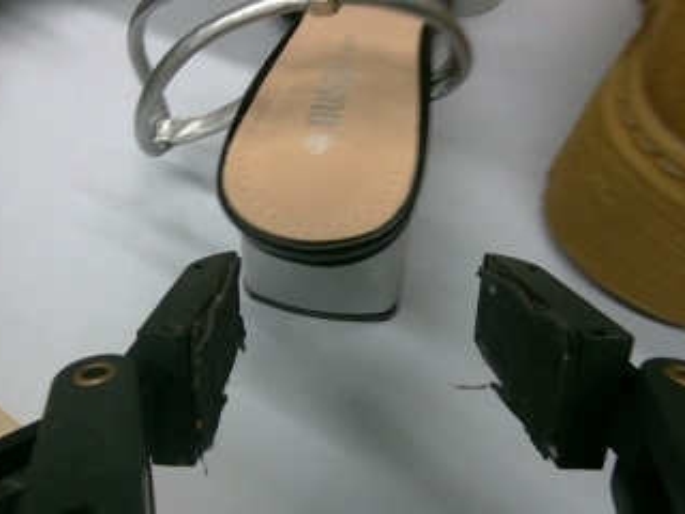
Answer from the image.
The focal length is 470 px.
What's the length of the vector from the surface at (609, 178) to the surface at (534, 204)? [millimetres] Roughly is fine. 39 millimeters
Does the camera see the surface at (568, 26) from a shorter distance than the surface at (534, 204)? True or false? false
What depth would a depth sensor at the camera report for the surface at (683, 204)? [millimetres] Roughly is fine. 121 millimeters
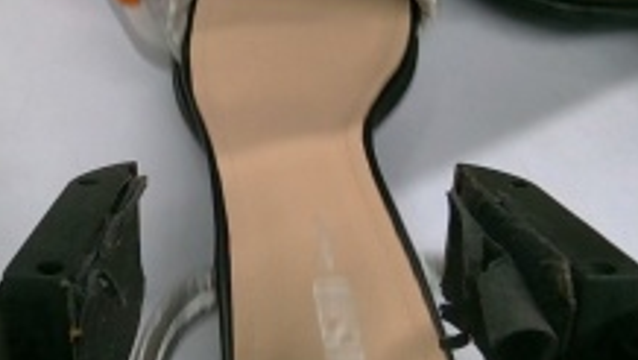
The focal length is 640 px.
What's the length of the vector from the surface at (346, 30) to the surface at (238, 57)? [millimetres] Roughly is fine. 41 millimeters
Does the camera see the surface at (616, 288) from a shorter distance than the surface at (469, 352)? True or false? true
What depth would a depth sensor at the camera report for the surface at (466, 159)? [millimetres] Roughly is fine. 237 millimeters
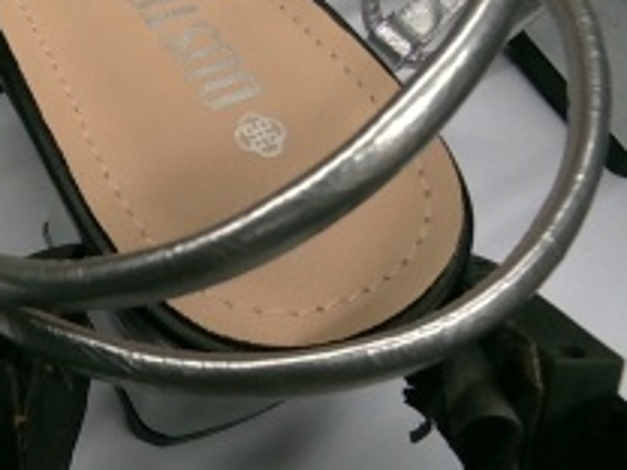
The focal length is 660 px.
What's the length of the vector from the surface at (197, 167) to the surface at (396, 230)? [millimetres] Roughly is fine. 26 millimeters
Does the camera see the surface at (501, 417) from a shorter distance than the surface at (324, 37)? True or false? true
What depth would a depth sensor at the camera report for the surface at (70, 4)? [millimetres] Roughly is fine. 94 millimeters
